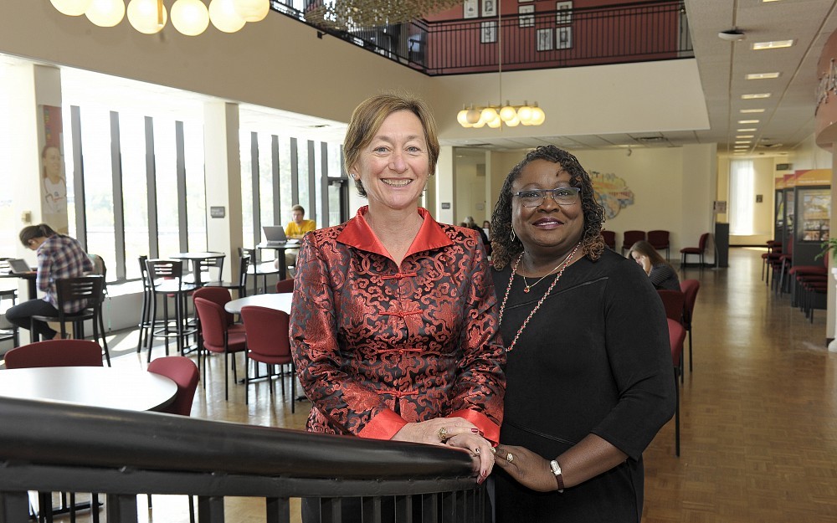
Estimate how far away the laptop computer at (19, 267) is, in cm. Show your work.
Edges: (5, 260), (32, 270)
True size ≈ 30.9 cm
Size in pixels = √((32 − 5)² + (270 − 260)²) = 29 px
Focal length ≈ 710 px
Distance = focal length × true size ÷ size in pixels = 710 × 30.9 ÷ 29 = 756.5 cm
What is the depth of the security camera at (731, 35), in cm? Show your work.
Edges: (718, 37), (744, 33)
True size ≈ 23.9 cm
Size in pixels = √((744 − 718)² + (37 − 33)²) = 26 px
Distance = focal length × true size ÷ size in pixels = 710 × 23.9 ÷ 26 = 652.7 cm
